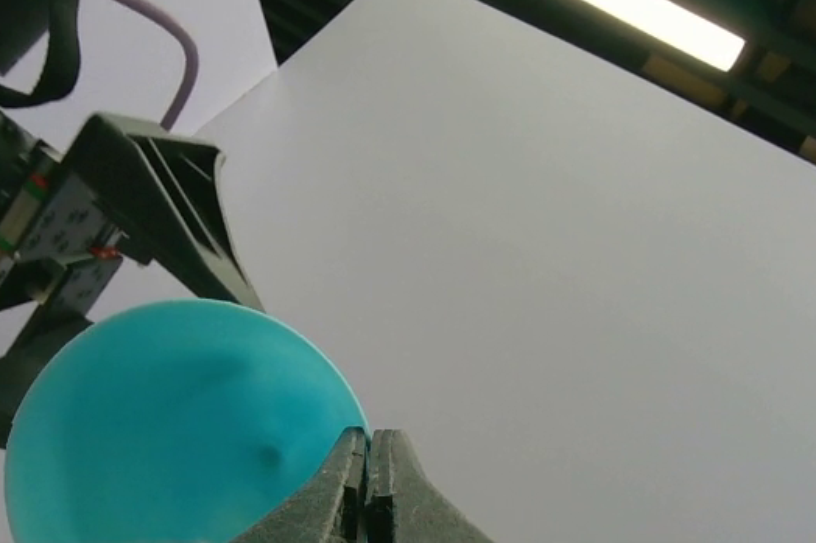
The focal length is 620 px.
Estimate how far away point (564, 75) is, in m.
0.84
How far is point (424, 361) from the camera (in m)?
0.69
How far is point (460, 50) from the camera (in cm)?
87.0
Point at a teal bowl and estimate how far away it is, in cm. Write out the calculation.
Location: (162, 430)
Endpoints: (13, 423), (365, 423)
Apparent size = 365 - 13 = 352 px
Physical size ≈ 8.3 cm
Distance = focal length · physical size / apparent size = 620 · 8.3 / 352 = 14.6 cm
